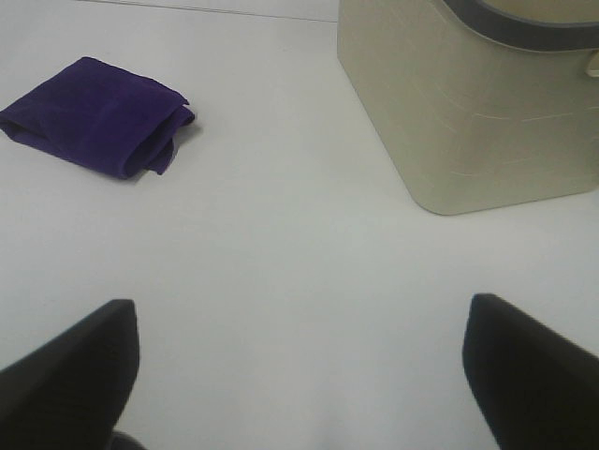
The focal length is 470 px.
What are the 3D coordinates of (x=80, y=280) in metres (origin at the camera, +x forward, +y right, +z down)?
(0.397, -0.184, 0.060)

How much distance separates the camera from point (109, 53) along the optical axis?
1.952 ft

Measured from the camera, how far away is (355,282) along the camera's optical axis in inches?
15.62

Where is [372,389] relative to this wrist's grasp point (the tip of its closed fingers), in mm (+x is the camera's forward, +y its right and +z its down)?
(222, 53, 100)

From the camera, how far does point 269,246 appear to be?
41.8 centimetres

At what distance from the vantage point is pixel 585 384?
0.077 meters

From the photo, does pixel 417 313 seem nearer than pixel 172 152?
Yes

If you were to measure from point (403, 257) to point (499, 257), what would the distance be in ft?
0.276

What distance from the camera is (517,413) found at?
0.097 m

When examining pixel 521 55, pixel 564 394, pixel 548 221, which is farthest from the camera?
pixel 548 221

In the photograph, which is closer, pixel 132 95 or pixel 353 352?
pixel 353 352

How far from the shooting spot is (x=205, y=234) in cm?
42.5

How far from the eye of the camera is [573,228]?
1.435 ft

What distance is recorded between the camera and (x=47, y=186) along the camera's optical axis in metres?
0.455

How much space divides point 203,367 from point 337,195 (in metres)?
0.201

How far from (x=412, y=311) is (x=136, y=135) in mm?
306

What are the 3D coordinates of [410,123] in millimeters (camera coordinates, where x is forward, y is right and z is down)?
(429, 101, -78)

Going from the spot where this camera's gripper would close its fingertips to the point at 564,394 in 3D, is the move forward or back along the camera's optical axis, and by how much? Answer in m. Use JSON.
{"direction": "back", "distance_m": 0.040}

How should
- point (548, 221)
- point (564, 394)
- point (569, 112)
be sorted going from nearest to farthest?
point (564, 394) → point (569, 112) → point (548, 221)

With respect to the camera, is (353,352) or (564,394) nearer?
(564,394)

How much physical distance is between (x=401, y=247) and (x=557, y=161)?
5.88 inches

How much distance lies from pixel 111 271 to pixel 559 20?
1.634 feet

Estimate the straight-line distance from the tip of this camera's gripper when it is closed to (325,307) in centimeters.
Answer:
26.7

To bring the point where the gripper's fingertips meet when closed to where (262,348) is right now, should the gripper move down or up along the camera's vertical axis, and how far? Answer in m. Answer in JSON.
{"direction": "down", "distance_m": 0.075}

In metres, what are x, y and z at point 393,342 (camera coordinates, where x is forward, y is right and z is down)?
(0.365, 0.073, 0.104)

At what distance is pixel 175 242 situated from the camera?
0.420 m

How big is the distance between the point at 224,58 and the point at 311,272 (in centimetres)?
32.9
